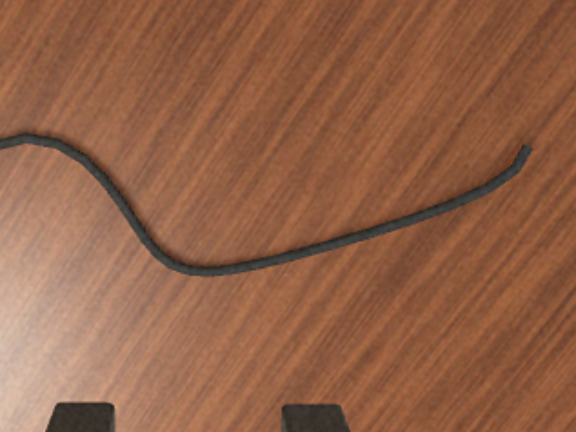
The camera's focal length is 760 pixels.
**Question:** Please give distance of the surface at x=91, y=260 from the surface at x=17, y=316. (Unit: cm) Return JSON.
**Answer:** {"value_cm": 4.7}

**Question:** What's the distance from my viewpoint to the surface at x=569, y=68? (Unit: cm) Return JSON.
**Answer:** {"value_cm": 36.6}

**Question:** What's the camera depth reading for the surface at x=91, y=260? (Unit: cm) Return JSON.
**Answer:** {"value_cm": 36.1}

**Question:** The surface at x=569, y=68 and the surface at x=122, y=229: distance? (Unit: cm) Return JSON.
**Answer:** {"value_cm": 22.2}

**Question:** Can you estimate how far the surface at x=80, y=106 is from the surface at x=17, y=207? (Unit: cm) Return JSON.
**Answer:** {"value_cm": 5.8}

